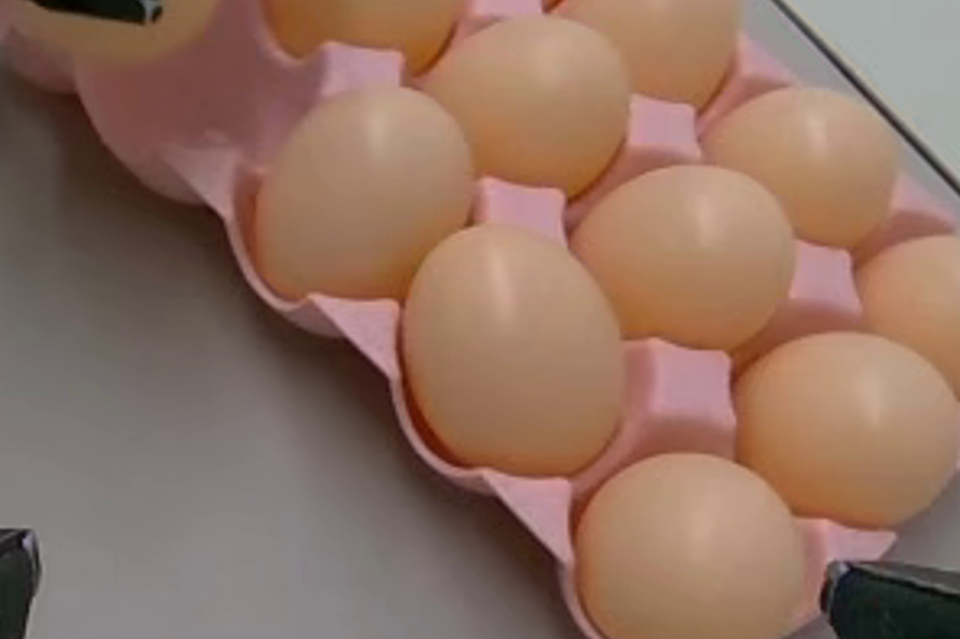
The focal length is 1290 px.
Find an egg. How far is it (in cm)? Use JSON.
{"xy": [514, 368], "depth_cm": 22.1}
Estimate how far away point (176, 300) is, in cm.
26.6
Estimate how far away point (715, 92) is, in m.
0.288
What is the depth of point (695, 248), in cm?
24.0
